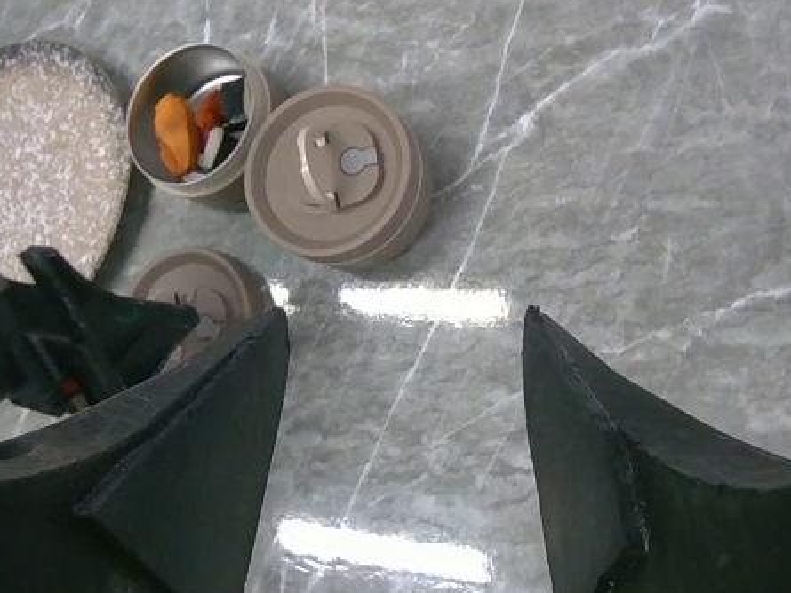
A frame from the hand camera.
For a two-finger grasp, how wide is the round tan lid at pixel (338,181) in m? 0.125 m.
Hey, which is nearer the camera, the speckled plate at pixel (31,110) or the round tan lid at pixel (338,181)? The round tan lid.
